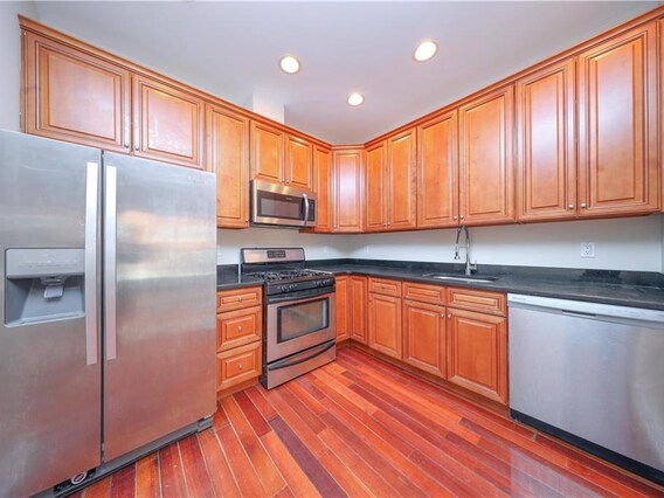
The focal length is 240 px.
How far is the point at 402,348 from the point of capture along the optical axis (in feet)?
7.64

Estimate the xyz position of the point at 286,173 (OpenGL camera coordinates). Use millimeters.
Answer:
(-483, 796, -2564)

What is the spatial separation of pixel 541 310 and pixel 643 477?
0.87m

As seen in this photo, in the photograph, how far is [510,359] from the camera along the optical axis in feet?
5.52

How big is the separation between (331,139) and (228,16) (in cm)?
193

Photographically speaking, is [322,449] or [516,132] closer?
[322,449]

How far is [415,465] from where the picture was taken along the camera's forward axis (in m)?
1.34

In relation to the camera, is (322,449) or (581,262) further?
(581,262)

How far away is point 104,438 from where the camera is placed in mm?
1230

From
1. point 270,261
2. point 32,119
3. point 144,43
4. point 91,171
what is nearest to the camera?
point 91,171

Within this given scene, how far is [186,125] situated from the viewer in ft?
6.36

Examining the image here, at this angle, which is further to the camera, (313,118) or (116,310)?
(313,118)

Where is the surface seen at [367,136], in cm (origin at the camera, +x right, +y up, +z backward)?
(47, 153, -331)

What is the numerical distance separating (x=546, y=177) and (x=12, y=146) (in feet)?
9.90

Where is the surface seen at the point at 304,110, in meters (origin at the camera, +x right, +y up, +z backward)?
(-0.31, 1.52, -2.68)

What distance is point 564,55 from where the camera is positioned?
5.52 feet

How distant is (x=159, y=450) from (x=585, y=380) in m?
2.50

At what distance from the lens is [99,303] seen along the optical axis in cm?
120

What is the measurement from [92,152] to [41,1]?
3.94 feet

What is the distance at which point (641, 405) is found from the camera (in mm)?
1275

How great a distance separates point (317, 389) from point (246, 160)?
6.97ft

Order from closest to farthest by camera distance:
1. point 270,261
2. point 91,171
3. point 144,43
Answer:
point 91,171 < point 144,43 < point 270,261

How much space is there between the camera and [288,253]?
2.94 m
